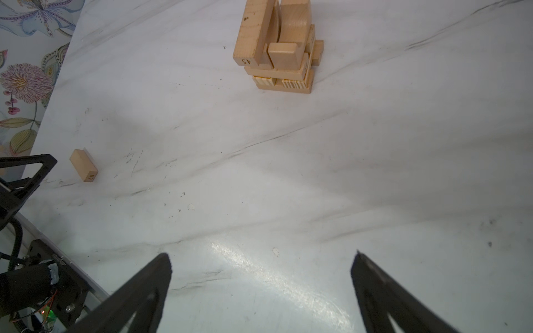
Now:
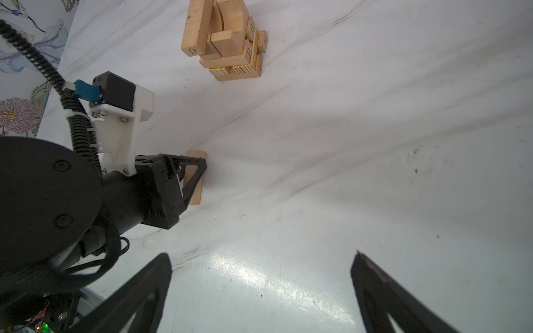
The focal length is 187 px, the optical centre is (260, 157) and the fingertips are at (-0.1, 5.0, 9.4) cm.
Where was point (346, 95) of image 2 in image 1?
[412, 136]
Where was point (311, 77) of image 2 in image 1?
[371, 106]
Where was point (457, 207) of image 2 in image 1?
out of view
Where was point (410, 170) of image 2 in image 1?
[483, 242]
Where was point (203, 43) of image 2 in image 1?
[259, 54]
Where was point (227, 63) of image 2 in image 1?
[277, 76]
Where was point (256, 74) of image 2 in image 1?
[306, 91]
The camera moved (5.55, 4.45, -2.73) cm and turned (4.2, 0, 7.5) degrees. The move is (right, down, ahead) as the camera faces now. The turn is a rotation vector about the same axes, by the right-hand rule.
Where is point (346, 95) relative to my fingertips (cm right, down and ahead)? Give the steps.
Same point in image 1: (412, 136)
Lens distortion: small
Corrected for the turn = (412, 136) rotated by (-4.2, 0, -7.5) degrees = (407, 130)
Parallax in x = 407 - 346 = 61 px
Pixels from centre = 407 - 260 = 147 px
Depth = (focal length · move right - pixels from centre · move ahead) / parallax = (187 · 5.55 - 147 · (-2.73)) / 61 = (1037.85 - (-401.31)) / 61 = 1439.16 / 61 = 23.6 cm
Right of the camera ≈ 10.9 cm
Down from the camera ≈ -7.4 cm
From the fingertips = (right, down, depth) - fingertips = (10.9, -7.4, 23.6) - (-0.1, 5.0, 9.4) = (11.0, -12.4, 14.2) cm
Between the fingers? no
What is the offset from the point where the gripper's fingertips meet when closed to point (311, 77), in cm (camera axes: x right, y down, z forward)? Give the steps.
Same point in image 1: (371, 106)
Lens distortion: small
Corrected for the turn = (371, 106) rotated by (-4.2, 0, -7.5) degrees = (362, 107)
Parallax in x = 362 - 311 = 51 px
Pixels from centre = 362 - 260 = 102 px
Depth = (focal length · move right - pixels from centre · move ahead) / parallax = (187 · 5.55 - 102 · (-2.73)) / 51 = (1037.85 - (-278.46)) / 51 = 1316.31 / 51 = 25.8 cm
Right of the camera ≈ 7.0 cm
Down from the camera ≈ -10.5 cm
From the fingertips = (right, down, depth) - fingertips = (7.0, -10.5, 25.8) - (-0.1, 5.0, 9.4) = (7.1, -15.5, 16.4) cm
Between the fingers? no
